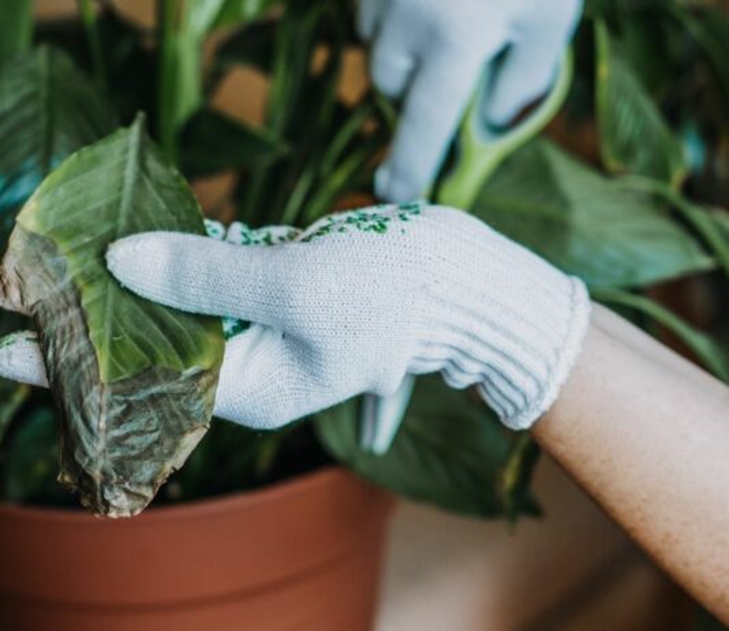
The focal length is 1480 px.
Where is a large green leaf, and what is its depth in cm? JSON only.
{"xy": [587, 220], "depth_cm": 77.2}
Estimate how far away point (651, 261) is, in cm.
76.9
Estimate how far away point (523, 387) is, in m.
0.619
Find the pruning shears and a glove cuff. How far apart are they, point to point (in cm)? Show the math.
Pruning shears: pixel (463, 194), depth: about 73.5 cm
Glove cuff: pixel (559, 366), depth: about 61.8 cm
Difference across the image: about 8.7 cm
Depth difference = 73.5 - 61.8 = 11.7 cm
Distance = sqrt(difference across the image^2 + depth difference^2) = sqrt(8.7^2 + 11.7^2) = 14.6 cm
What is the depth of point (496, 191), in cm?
77.9
